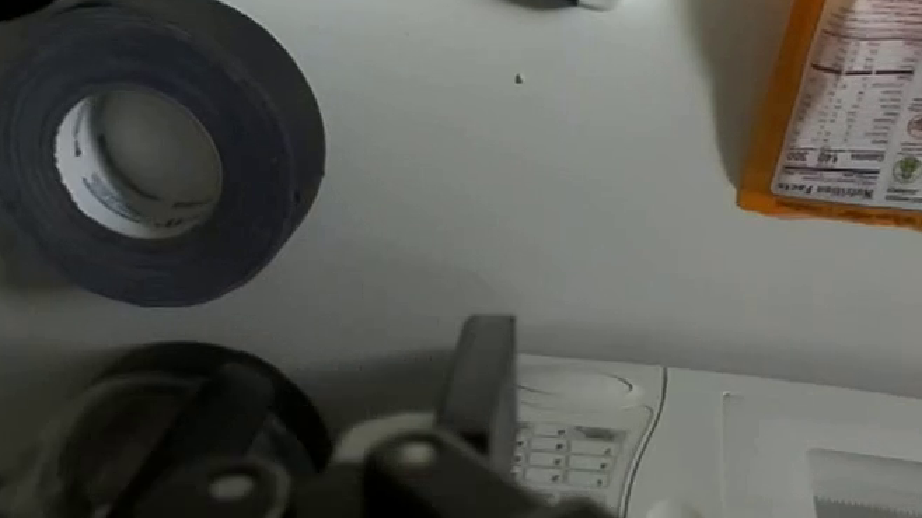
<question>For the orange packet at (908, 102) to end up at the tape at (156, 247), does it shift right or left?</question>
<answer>left</answer>
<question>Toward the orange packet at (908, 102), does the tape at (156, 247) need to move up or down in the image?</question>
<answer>up</answer>
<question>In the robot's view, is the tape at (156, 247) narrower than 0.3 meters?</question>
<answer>yes</answer>
